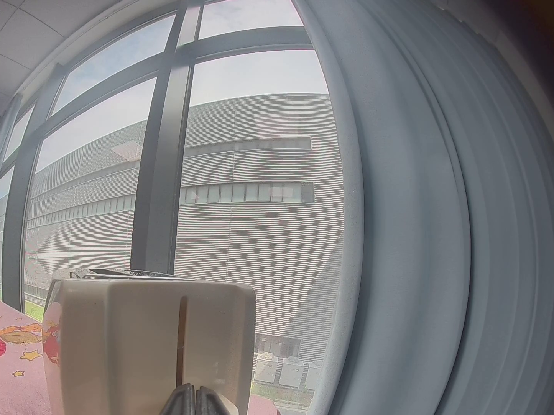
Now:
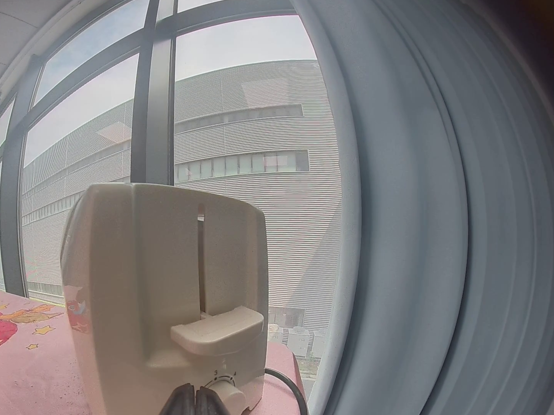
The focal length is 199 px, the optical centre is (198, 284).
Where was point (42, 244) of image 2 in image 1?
[44, 254]
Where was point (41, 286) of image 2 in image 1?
[39, 291]
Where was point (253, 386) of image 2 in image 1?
out of view
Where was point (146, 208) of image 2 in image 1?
[120, 308]
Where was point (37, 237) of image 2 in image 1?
[39, 246]
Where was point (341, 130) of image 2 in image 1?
[350, 173]
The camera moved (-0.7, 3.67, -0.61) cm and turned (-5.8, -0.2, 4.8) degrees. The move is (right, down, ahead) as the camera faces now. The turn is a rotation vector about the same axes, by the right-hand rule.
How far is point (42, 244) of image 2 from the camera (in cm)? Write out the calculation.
Same point in image 1: (44, 254)
Lens distortion: too large to triangulate
Depth by eye ≈ 105.5 cm
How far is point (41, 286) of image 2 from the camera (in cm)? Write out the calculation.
Same point in image 1: (39, 291)
Lens distortion: too large to triangulate
Depth by eye ≈ 115.5 cm
